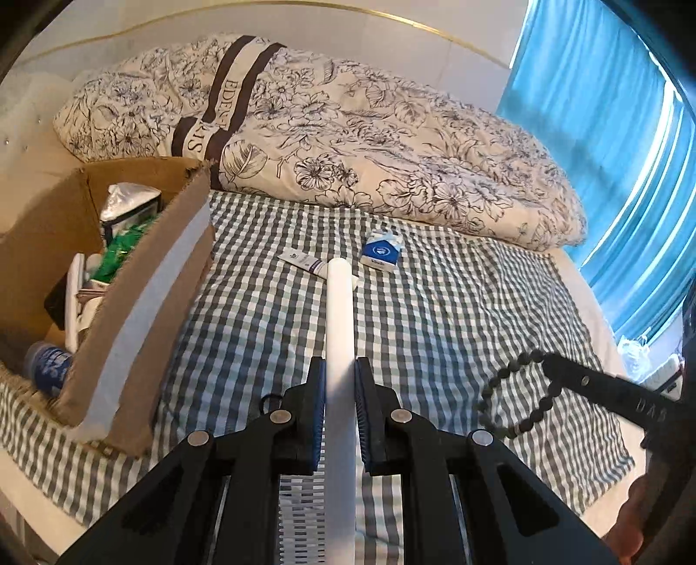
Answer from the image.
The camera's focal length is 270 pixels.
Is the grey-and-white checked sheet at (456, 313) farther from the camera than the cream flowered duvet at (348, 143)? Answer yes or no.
No.
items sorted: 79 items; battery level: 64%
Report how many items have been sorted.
79 items have been sorted.
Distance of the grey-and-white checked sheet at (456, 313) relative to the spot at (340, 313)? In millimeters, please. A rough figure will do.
288 mm.
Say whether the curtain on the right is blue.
Yes, it is.
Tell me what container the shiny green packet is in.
The cardboard box
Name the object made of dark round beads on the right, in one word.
Bracelet
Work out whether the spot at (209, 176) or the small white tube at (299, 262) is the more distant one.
The small white tube at (299, 262).
